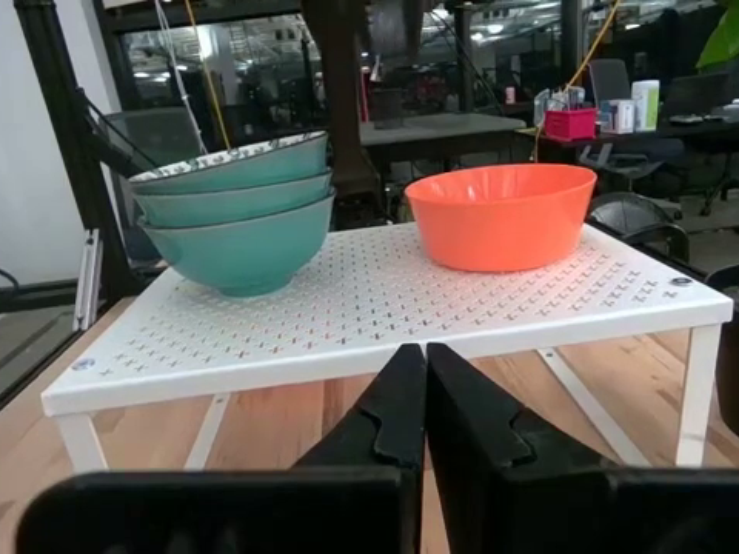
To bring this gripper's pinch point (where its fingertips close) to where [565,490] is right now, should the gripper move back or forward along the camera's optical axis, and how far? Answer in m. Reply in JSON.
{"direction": "back", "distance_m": 0.067}

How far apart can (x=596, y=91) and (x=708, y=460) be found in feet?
11.40

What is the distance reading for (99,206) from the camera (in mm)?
728

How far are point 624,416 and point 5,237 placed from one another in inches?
136.03

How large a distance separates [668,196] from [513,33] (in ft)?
5.45

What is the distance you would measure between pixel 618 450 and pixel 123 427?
0.41 meters

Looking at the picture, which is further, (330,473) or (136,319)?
(136,319)

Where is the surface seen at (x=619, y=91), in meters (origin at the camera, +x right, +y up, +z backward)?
(1.698, 1.259, -3.350)

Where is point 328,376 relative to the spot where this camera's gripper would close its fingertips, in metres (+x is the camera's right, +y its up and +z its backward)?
(-0.031, -0.027, -0.124)

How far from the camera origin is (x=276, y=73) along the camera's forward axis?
145.61 inches

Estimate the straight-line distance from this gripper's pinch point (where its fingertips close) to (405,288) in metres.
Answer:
0.19

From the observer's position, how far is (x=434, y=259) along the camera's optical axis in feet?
1.07

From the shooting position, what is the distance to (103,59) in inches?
151.21

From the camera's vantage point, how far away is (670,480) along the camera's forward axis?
0.112ft

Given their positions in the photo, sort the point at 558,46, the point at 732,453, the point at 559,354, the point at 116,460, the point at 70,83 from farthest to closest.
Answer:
the point at 558,46, the point at 70,83, the point at 559,354, the point at 116,460, the point at 732,453

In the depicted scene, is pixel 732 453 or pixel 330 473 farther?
pixel 732 453

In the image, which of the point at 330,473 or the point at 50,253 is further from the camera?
the point at 50,253

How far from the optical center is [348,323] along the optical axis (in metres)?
0.26

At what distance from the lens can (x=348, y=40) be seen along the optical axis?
339mm

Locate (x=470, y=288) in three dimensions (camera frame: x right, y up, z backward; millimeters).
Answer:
(58, -7, -288)

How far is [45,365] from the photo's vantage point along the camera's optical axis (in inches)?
23.37

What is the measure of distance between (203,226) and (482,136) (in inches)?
45.62

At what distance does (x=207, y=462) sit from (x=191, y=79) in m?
4.12

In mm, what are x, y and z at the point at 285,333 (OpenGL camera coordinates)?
(-43, -29, -259)

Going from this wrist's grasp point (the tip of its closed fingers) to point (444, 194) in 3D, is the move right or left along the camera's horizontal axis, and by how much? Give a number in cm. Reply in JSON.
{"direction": "right", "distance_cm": 4.2}

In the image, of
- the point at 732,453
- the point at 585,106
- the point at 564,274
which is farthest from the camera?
the point at 585,106

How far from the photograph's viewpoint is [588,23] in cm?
359.2
